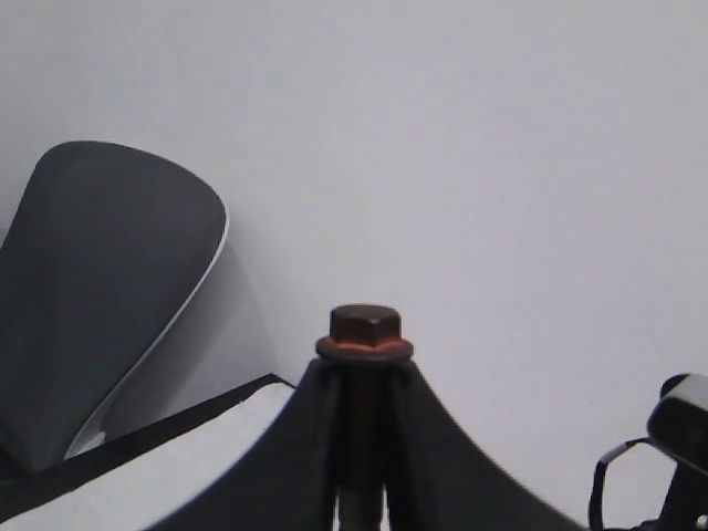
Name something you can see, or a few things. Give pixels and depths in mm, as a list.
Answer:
- bolt [364, 335]: 109 mm

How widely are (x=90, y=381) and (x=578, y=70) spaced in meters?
0.754

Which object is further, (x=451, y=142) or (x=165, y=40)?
(x=165, y=40)

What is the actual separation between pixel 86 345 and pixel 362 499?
80.2 centimetres

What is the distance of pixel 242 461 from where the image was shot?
77 millimetres

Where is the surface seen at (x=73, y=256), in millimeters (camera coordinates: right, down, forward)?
(-448, 23, 877)

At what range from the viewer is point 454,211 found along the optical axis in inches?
28.29

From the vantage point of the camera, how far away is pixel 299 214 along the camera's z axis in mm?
819

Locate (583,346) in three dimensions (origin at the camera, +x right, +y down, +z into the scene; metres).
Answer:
(0.281, 0.130, 0.677)

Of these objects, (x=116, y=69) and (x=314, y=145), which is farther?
(x=116, y=69)

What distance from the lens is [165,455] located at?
598mm

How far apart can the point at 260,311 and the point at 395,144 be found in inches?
13.63

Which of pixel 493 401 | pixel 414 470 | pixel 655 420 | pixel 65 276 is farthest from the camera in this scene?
pixel 65 276

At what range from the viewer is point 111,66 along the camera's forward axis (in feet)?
3.054

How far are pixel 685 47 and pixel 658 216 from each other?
0.594 feet

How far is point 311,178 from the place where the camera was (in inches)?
31.54

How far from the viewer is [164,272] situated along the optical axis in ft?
2.557

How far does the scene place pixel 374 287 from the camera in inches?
30.83
